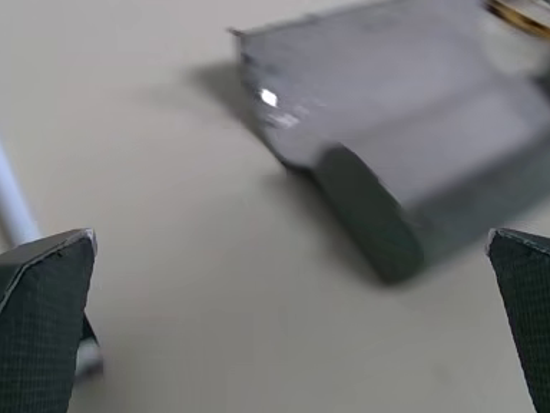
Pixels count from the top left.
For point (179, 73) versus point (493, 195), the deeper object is point (179, 73).
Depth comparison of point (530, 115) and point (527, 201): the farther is point (530, 115).
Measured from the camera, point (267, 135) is 23 centimeters away.
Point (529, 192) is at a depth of 23 centimeters.
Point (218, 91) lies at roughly 24 centimeters from the camera.
